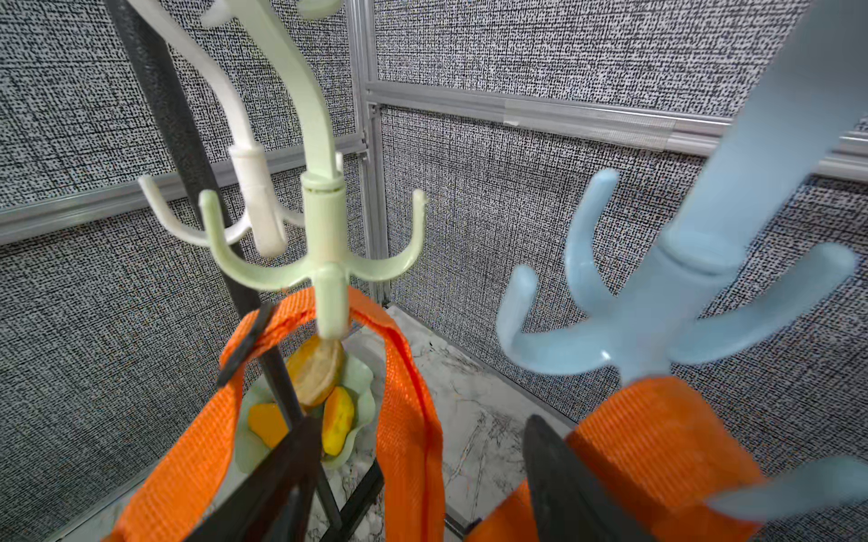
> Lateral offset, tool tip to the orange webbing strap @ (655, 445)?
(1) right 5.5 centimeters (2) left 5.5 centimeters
1
